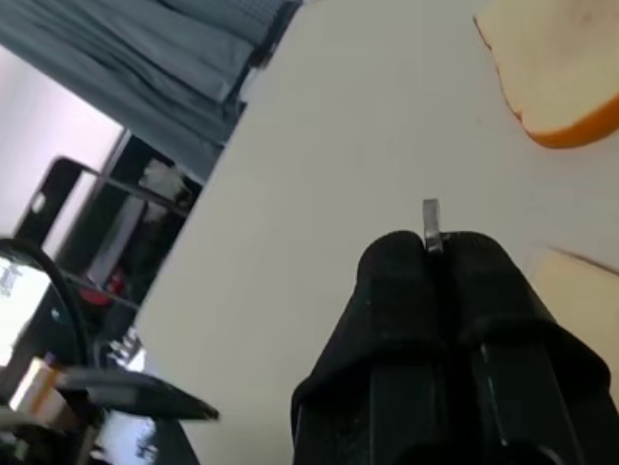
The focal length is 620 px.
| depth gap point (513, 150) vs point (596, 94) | 53 millimeters |
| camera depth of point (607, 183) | 244 millimeters |
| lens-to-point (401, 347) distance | 62 millimeters |
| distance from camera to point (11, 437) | 255 millimeters |
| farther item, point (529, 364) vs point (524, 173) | point (524, 173) |
